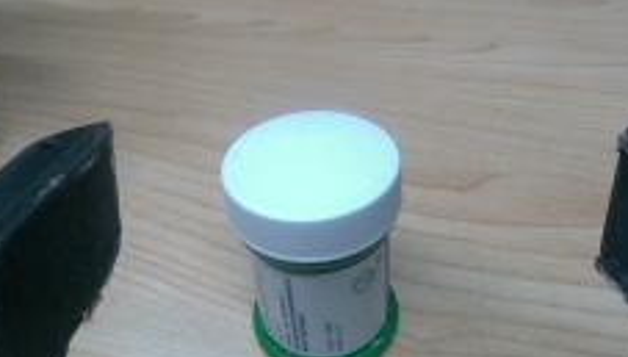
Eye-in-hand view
Operator: I'd like to know which is nearer the camera: the spot at [604, 186] or the spot at [446, 67].
Robot: I'd say the spot at [604, 186].
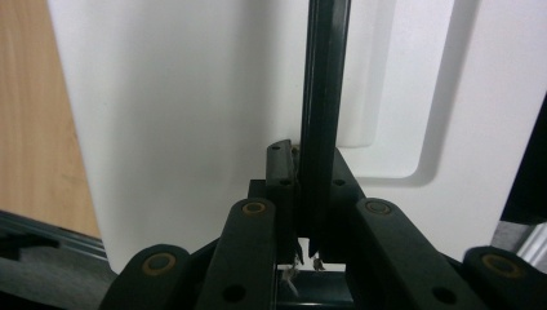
Operator: I'd like to know which is nearer the camera: the spot at [243, 218] or the spot at [62, 131].
Robot: I'd say the spot at [243, 218].
